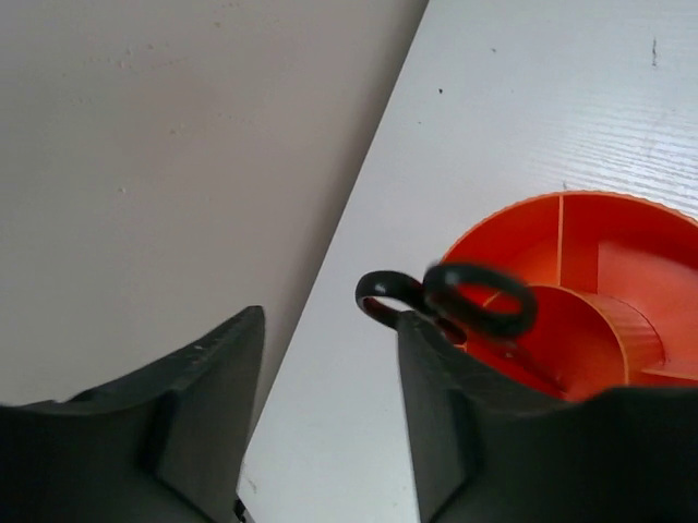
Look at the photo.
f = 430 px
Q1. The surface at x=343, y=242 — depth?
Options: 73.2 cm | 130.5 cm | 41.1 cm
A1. 41.1 cm

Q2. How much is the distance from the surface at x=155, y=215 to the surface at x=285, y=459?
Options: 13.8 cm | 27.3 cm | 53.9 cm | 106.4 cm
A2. 27.3 cm

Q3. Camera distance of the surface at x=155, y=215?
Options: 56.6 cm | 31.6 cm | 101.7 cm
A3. 31.6 cm

